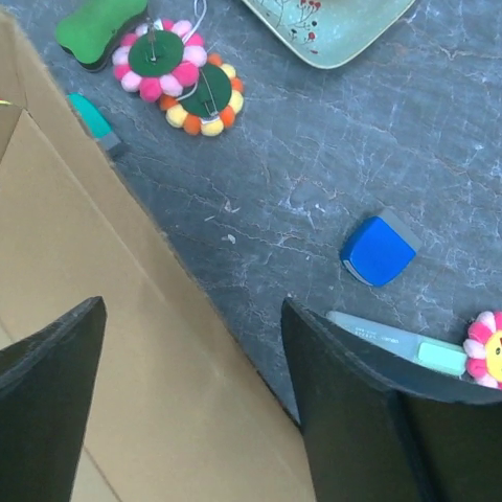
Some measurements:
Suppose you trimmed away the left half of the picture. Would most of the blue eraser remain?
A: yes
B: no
A

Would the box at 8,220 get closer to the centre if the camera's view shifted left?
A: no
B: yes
B

